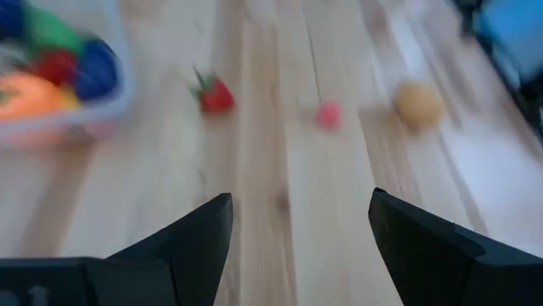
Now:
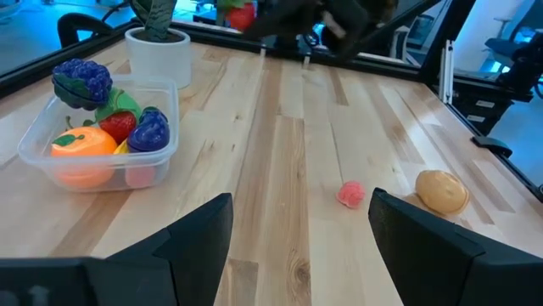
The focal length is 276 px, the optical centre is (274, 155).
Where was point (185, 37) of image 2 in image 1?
out of view
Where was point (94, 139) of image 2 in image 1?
[30, 94]
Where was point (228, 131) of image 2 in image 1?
[190, 47]
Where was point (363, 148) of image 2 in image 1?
[342, 54]
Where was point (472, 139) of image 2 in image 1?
[458, 30]
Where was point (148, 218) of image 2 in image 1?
[122, 167]
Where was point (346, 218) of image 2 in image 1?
[323, 140]
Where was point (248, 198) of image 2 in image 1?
[222, 130]
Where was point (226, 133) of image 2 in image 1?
[189, 51]
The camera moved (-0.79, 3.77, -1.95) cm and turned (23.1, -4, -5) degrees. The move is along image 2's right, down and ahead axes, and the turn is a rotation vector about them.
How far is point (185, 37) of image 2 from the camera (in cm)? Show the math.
Same point in image 1: out of view, so can't triangulate
Depth by eye: about 44.2 cm
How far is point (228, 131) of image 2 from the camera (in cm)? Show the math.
Same point in image 1: (190, 47)
Lens distortion: small
With the camera's turn undone = (190, 47) rotated by (-23.1, 4, 5) degrees = (220, 159)
Parallax in y = 159 - 131 = 28 px
Pixels from centre = 159 - 155 = 4 px
Depth = (focal length * move down - pixels from centre * move ahead) / parallax = (276 * 3.77 - 4 * (-1.95)) / 28 = (1040.52 - (-7.8)) / 28 = 1048.32 / 28 = 37.4 cm
